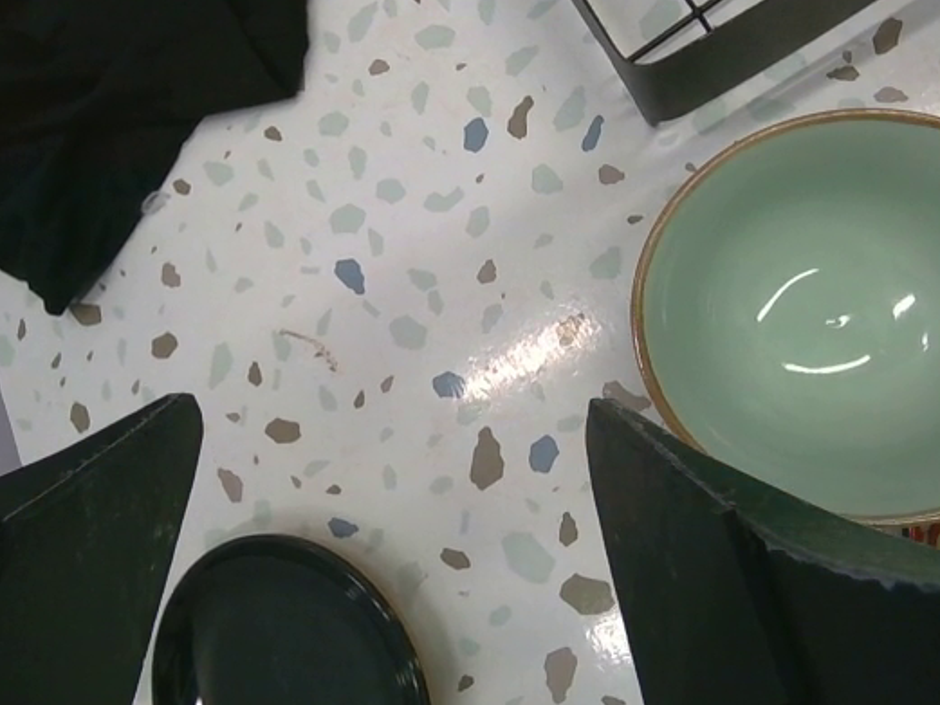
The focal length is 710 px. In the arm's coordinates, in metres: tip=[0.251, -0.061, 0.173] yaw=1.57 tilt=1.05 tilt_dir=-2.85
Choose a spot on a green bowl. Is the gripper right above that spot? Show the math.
Green bowl: pixel (812, 300)
Going straight down, the gripper lands at: (575, 404)
Offset right in the picture ≈ 0.089 m
Offset up in the picture ≈ 0.036 m
Picture right, in the arm's axes = (cos(yaw), sin(yaw)) = (cos(1.57), sin(1.57)) = (0.001, 1.000)
Picture up, in the arm's axes = (-sin(yaw), cos(yaw)) = (-1.000, 0.001)
Move = offset right * picture right + offset up * picture up = 0.089 * (0.001, 1.000) + 0.036 * (-1.000, 0.001) = (-0.036, 0.089) m
Goal = tip + move = (0.251, -0.061) + (-0.036, 0.089) = (0.215, 0.028) m
Distance to move = sqrt((-0.036)^2 + 0.089^2) = 0.096 m
Lined up (within 0.02 m)? 0.096 >= 0.02, so no
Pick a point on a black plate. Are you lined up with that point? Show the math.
Black plate: pixel (276, 633)
Going straight down, the gripper lands at: (575, 404)
Offset right in the picture ≈ -0.138 m
Offset up in the picture ≈ -0.107 m
Picture right, in the arm's axes = (cos(yaw), sin(yaw)) = (cos(1.57), sin(1.57)) = (0.001, 1.000)
Picture up, in the arm's axes = (-sin(yaw), cos(yaw)) = (-1.000, 0.001)
Move = offset right * picture right + offset up * picture up = -0.138 * (0.001, 1.000) + (-0.107) * (-1.000, 0.001) = (0.107, -0.138) m
Goal = tip + move = (0.251, -0.061) + (0.107, -0.138) = (0.358, -0.199) m
Distance to move = sqrt(0.107^2 + (-0.138)^2) = 0.175 m
Lined up (within 0.02 m)? 0.175 >= 0.02, so no
